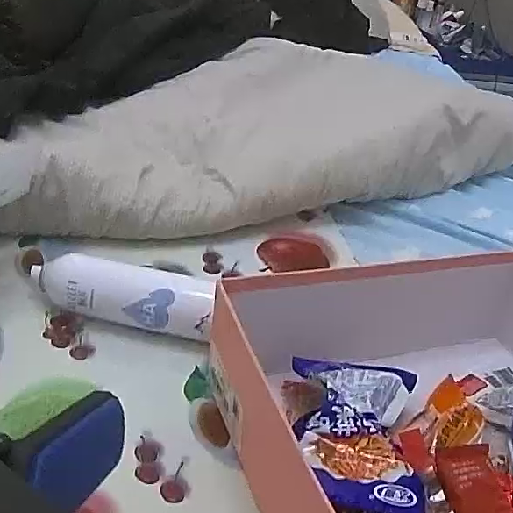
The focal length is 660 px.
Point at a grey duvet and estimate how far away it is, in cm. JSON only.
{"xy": [146, 153], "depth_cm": 78.9}
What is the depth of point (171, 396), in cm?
56.7
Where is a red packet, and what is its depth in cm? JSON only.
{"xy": [475, 501], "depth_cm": 47.1}
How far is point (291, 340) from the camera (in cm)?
59.8
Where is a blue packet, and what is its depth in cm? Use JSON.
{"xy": [366, 470], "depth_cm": 47.4}
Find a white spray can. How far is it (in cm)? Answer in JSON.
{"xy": [129, 294], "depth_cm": 60.3}
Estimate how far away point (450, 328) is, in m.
0.679
